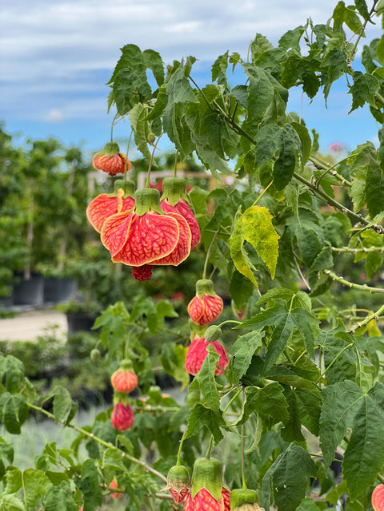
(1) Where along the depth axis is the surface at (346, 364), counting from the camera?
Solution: 58.5 cm
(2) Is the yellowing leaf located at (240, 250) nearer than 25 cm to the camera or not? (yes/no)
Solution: no
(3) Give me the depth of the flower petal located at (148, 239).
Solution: 53.8 cm
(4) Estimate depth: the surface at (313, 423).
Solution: 56.9 cm
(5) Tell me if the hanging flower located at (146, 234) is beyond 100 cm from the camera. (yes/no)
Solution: no
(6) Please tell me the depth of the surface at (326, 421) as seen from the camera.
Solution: 54.4 cm
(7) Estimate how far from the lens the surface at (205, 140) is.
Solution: 56.6 cm
